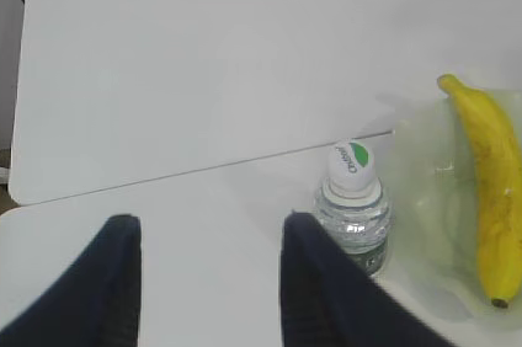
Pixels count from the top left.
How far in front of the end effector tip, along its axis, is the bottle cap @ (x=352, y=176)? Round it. 0.26 metres.
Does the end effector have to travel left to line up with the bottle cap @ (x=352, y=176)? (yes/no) No.
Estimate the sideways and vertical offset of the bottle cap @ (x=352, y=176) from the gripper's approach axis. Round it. Right: 0.10 metres, down: 0.12 metres.
